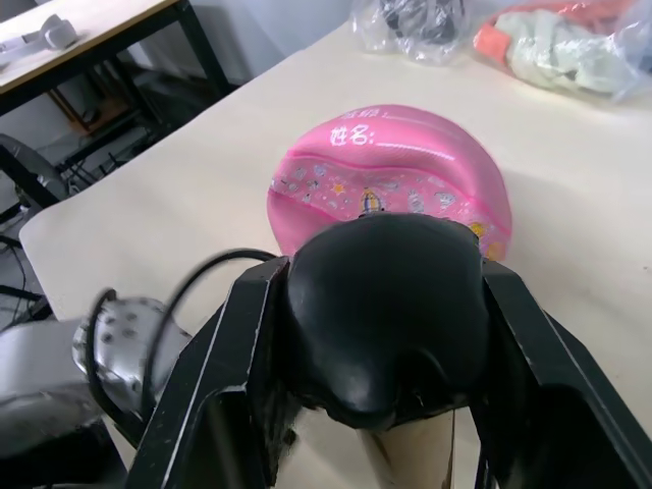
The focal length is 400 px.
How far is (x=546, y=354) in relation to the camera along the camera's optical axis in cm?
5.8

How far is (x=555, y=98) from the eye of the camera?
470 mm

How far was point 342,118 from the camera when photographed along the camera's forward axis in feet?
0.911

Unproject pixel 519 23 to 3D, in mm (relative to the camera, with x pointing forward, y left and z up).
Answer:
(501, -245, 274)

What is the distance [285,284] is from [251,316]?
1.0cm

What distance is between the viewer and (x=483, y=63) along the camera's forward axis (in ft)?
1.847

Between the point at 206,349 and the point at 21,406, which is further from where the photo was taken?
the point at 21,406

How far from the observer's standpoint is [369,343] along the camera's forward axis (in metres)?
0.061

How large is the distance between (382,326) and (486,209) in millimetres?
193

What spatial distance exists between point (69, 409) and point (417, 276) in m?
0.244

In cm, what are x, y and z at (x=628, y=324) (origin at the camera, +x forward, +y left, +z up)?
(28.1, -21.5, -6.1)

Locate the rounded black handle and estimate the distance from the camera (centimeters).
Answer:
(382,310), 6.3 centimeters

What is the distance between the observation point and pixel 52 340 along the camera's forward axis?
9.09 inches

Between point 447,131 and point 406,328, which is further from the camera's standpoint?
point 447,131

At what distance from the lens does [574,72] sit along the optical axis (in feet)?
1.424

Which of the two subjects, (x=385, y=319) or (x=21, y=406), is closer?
(x=385, y=319)

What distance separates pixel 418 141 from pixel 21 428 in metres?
0.285

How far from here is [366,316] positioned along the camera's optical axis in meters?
0.063
